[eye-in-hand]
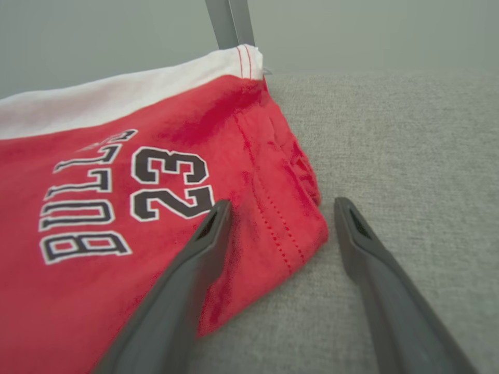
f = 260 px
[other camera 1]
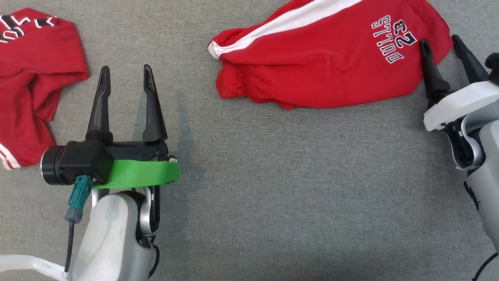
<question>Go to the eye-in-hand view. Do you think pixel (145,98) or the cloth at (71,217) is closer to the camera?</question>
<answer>the cloth at (71,217)</answer>
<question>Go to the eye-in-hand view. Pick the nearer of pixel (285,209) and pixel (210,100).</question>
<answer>pixel (285,209)</answer>
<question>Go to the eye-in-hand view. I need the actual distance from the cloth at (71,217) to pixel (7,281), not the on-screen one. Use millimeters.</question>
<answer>26 millimeters</answer>
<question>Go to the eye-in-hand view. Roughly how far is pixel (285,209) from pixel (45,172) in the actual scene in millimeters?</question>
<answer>100 millimeters</answer>
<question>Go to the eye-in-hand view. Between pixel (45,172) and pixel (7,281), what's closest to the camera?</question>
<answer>pixel (7,281)</answer>
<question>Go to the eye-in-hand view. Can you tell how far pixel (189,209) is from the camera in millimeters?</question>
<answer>108 millimeters</answer>
